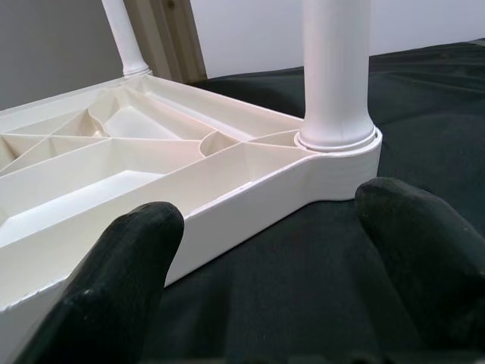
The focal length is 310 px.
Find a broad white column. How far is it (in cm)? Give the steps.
Location: (337, 125)
Opposite edges: (305, 75), (367, 75)
Apparent span = 367 - 305 = 62 px
Physical span ≈ 3.1 cm
Distance from the camera = focal length × physical span / apparent span = 310 × 3.1 / 62 = 15.5 cm
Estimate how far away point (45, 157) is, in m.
0.260
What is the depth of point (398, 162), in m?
0.208
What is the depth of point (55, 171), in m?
0.248
